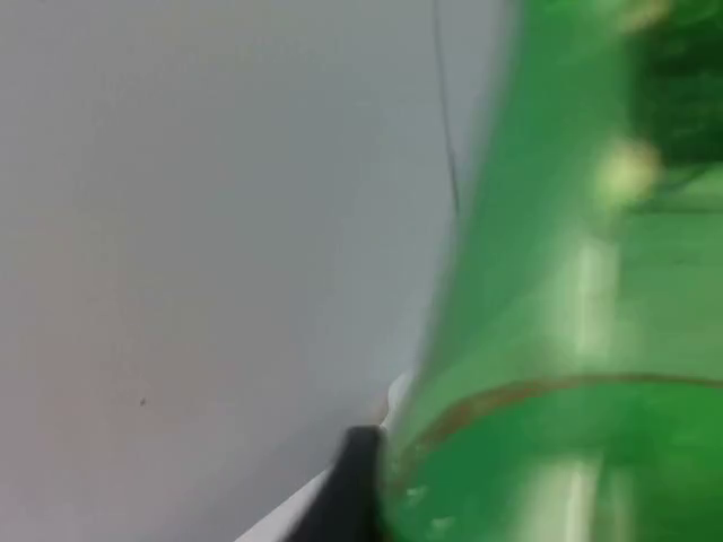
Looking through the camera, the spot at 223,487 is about 36.2 cm away.
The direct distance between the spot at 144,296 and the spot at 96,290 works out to 2.3 cm.
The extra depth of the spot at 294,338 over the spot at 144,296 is 8.1 cm.
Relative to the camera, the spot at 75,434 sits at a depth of 29.1 cm.
